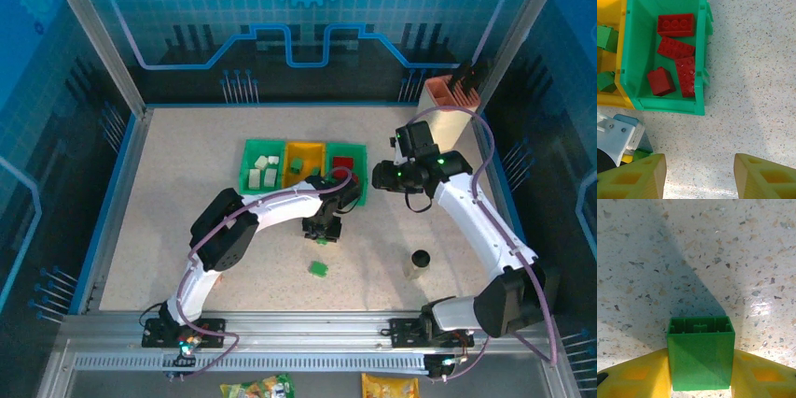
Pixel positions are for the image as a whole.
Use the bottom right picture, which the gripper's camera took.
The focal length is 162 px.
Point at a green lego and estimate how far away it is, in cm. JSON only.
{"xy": [700, 354], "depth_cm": 7.8}
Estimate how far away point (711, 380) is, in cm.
8.4
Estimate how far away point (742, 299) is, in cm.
8.3
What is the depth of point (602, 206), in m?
0.064
